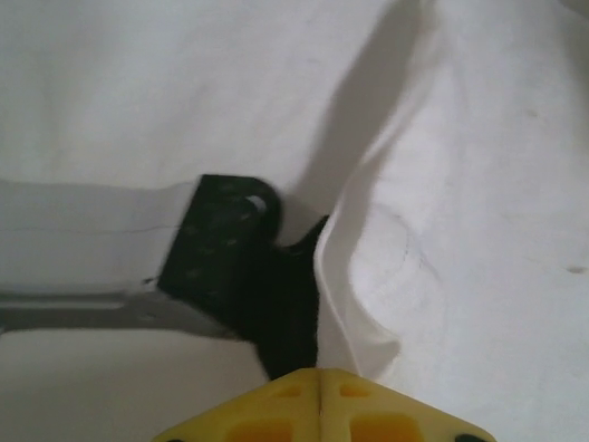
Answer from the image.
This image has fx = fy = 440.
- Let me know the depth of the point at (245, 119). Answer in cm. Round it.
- 13 centimeters
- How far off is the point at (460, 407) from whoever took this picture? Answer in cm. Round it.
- 13 centimeters
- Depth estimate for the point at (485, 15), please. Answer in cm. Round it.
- 17 centimeters
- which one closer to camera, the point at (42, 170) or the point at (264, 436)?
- the point at (264, 436)
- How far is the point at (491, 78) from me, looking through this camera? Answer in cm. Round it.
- 16 centimeters
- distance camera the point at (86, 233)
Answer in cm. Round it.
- 11 centimeters
